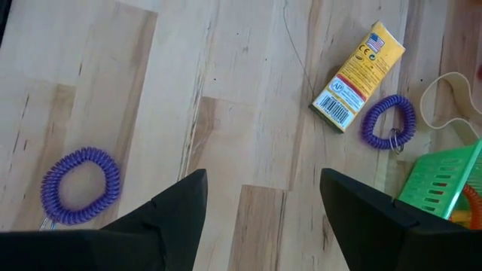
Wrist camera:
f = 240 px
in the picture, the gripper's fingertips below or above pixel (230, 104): below
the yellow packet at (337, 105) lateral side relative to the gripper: right
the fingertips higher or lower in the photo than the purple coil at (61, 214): higher
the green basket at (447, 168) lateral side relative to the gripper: right
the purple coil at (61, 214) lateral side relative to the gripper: left
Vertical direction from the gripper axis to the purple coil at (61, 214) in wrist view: down
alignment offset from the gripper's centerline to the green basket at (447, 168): right 14.7 centimetres; down 3.6 centimetres
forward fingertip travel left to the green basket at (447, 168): 7.3 centimetres
